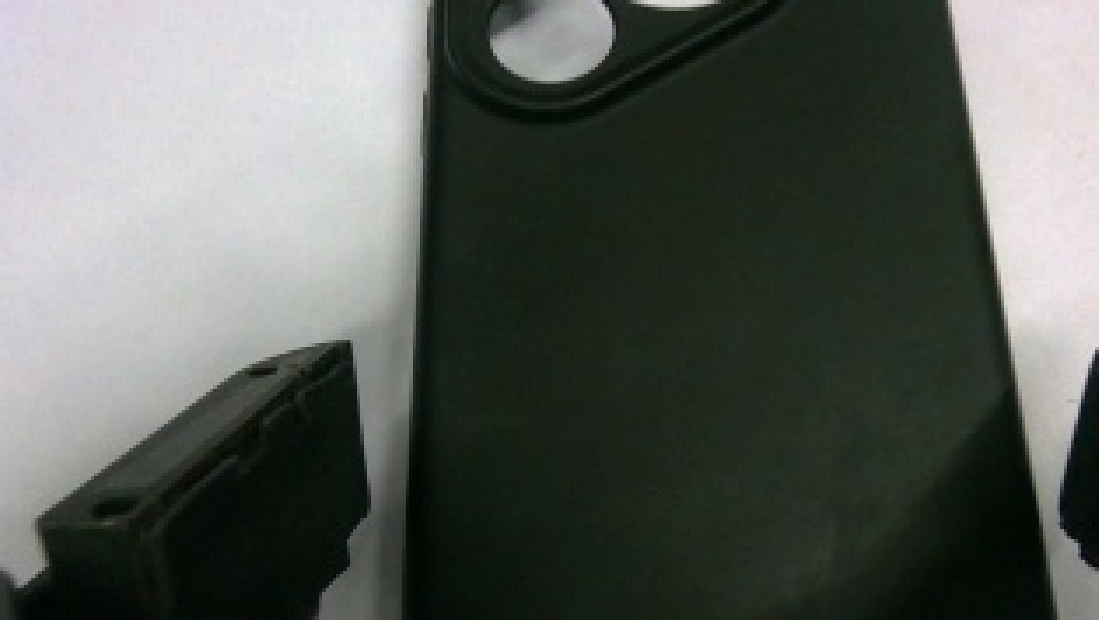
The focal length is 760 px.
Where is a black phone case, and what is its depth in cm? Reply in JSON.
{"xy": [708, 366], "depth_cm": 8.8}
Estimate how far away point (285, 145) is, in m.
0.113
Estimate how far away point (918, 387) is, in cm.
9.8
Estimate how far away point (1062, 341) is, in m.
0.109
